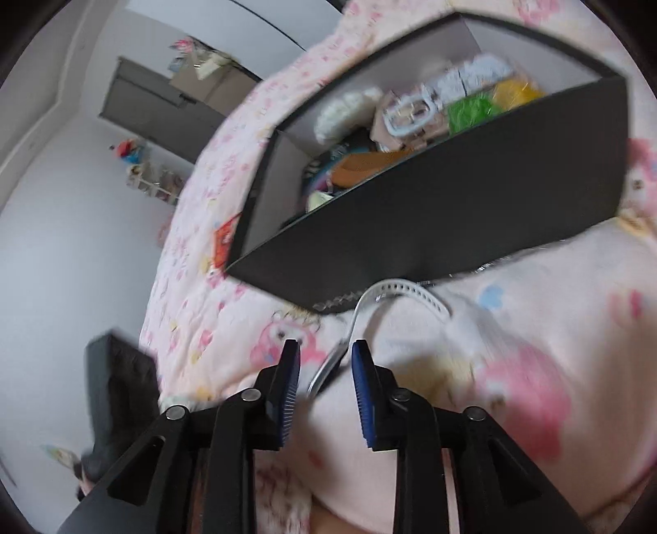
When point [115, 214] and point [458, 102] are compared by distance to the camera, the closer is point [458, 102].
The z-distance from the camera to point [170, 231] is one thousand eighty-one millimetres.
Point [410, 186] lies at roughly one hundred one millimetres from the camera.
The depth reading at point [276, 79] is seven hundred forty-two millimetres.
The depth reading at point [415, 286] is one hundred seventy-two millimetres.
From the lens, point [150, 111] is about one thousand seven hundred thirty-eight millimetres away.
